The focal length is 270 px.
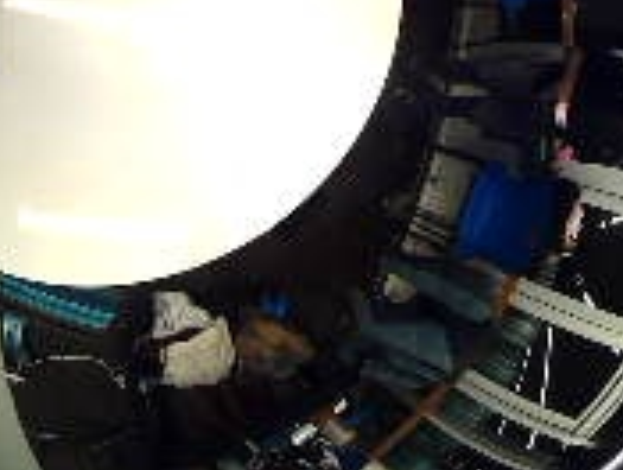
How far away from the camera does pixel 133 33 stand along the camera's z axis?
20.7cm

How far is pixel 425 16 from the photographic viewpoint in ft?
4.941

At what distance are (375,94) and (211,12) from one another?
0.361m

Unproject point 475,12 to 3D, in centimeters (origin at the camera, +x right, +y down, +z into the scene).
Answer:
(179.0, -200.0, 182.8)

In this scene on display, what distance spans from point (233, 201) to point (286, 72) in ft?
0.718

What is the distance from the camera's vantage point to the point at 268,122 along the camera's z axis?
0.380m

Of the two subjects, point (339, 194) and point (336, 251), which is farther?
point (336, 251)

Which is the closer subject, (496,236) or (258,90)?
(258,90)

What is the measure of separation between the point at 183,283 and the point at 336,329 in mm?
1552

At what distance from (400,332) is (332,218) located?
77.3 centimetres

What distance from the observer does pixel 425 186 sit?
8.163 ft

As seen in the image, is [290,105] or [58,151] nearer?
[58,151]

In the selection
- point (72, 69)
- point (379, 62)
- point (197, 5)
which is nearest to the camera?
point (72, 69)

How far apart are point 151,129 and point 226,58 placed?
14.1 cm

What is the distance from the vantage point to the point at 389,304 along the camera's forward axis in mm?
1455

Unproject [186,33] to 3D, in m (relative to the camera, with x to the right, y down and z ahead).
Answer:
(-0.157, -0.239, 0.243)

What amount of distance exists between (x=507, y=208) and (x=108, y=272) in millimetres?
1468

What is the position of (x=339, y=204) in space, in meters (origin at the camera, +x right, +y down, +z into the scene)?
(0.179, -0.182, 1.704)

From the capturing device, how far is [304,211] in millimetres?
1253

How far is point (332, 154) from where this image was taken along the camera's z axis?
0.492m

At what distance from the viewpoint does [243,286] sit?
1.506 meters

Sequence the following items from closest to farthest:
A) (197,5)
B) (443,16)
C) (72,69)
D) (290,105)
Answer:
(72,69), (197,5), (290,105), (443,16)

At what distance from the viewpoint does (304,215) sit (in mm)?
1261
